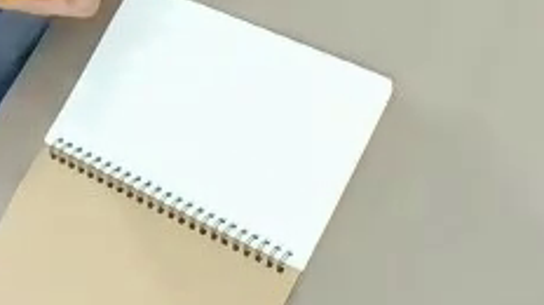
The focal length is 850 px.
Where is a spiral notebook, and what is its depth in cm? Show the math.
Pixel: (165, 221)
Endpoints: (47, 138), (299, 273)
Span in the image = sqrt((299 - 47)^2 + (273 - 138)^2) = 286 px
Actual span ≈ 20.6 cm
Depth = focal length * actual span / span in the image = 850 * 20.6 / 286 = 61.2 cm
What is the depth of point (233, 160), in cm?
57.3
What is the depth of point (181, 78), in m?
0.599
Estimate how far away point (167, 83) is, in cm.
60.0
